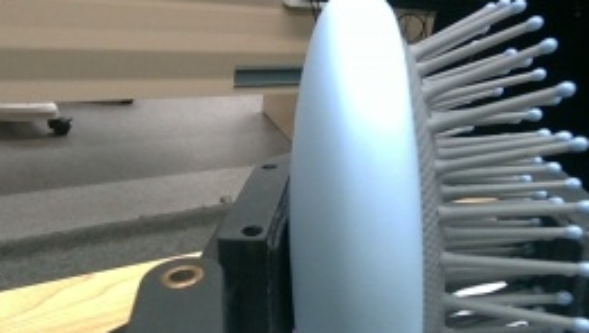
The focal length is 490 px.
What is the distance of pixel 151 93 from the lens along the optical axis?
1346 millimetres

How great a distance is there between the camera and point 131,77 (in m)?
1.301

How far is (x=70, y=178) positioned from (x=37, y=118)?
31.1 cm

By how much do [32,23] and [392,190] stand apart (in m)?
1.261

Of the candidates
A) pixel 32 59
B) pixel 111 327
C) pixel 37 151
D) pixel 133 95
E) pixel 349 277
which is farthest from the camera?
pixel 37 151

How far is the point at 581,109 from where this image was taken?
3.964 feet

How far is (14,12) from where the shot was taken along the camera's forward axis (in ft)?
3.660

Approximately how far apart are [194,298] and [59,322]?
30.7 cm

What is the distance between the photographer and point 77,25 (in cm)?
117.9

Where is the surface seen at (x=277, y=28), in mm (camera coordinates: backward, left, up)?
(-1374, 42, 386)

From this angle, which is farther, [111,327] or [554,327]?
[111,327]

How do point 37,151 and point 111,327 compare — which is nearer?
point 111,327

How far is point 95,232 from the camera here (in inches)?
52.65

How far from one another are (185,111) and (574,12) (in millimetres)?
1455

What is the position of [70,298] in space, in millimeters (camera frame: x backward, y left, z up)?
(-353, 151, -90)

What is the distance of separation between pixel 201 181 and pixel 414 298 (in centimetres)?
157.8

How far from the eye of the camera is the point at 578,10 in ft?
3.919

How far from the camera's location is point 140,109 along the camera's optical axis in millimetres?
2001

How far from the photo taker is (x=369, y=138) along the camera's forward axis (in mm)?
69

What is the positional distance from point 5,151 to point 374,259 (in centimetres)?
179.2

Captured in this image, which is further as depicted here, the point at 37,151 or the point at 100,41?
the point at 37,151

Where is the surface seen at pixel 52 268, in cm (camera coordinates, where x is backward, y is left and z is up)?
(-121.4, 55.8, -23.9)

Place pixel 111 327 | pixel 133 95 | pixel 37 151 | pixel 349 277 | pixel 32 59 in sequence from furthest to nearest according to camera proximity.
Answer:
pixel 37 151
pixel 133 95
pixel 32 59
pixel 111 327
pixel 349 277
